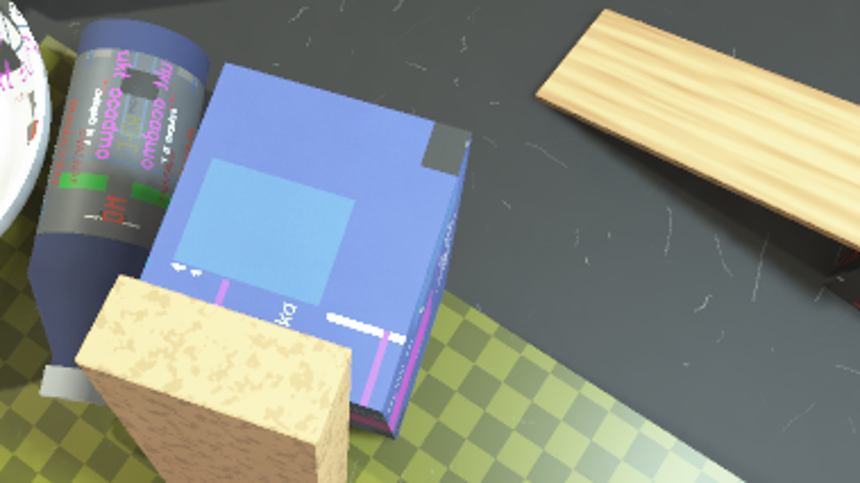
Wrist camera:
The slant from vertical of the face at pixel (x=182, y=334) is 75 deg.
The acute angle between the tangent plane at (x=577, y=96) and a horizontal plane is 20 deg.
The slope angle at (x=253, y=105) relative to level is 0 deg.
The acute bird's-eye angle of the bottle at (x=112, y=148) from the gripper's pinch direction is 82 deg.
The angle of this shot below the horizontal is 75 deg.
